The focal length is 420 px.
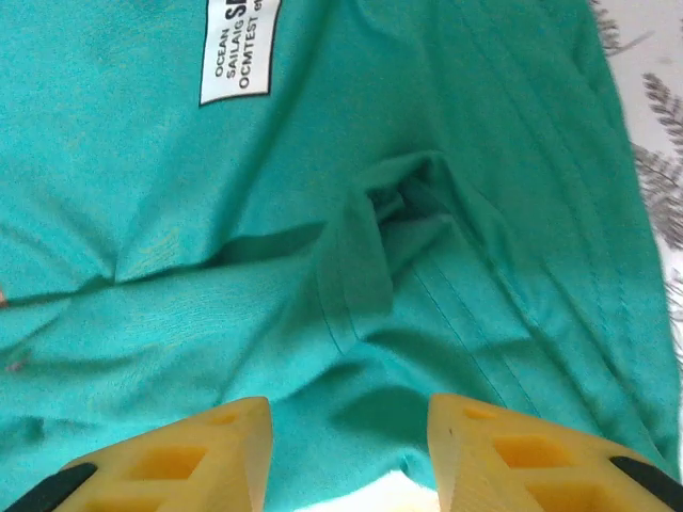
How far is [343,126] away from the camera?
13.8cm

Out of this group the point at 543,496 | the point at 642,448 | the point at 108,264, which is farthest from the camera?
the point at 108,264

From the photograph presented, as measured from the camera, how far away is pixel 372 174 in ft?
0.405

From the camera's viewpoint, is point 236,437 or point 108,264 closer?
point 236,437

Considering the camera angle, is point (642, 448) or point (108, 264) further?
point (108, 264)

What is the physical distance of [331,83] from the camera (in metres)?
0.139

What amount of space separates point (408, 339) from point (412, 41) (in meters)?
0.096

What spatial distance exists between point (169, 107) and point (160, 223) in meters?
0.042

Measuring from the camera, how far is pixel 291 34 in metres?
0.135

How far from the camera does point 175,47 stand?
0.475ft

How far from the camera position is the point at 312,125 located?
14.1cm

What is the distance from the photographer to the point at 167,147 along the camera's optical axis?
0.483 ft

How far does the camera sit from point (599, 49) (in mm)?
126

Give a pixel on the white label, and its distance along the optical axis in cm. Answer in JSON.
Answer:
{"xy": [240, 48], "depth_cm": 13.9}

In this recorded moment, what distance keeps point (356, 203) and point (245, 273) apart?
0.043 meters

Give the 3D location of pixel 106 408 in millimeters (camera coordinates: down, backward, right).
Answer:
(51, -138, -80)

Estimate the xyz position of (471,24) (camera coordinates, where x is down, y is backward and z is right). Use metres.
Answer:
(-0.074, -0.131, 0.040)

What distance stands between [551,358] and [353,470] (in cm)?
7.1
